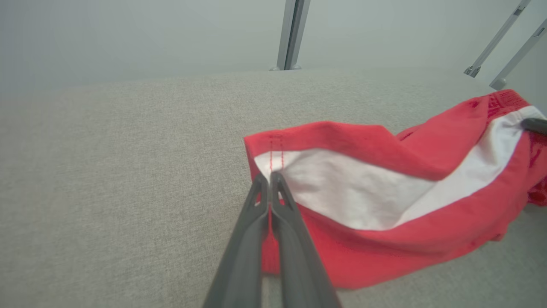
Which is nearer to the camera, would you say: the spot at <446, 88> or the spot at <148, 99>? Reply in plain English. Between the spot at <446, 88> and the spot at <148, 99>, the one closer to the camera is the spot at <148, 99>.
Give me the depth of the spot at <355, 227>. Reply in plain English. The distance between the lens and the spot at <355, 227> is 12.5 centimeters.
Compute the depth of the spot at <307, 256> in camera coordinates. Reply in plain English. The range from the camera to the spot at <307, 256> is 6.2 centimeters.
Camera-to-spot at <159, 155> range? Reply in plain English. The camera is separated from the spot at <159, 155> by 18.6 centimeters.
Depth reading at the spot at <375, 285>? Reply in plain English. In camera coordinates, the spot at <375, 285> has a depth of 14.1 centimeters.
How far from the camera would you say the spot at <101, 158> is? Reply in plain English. The picture puts the spot at <101, 158> at a depth of 17.7 centimeters.
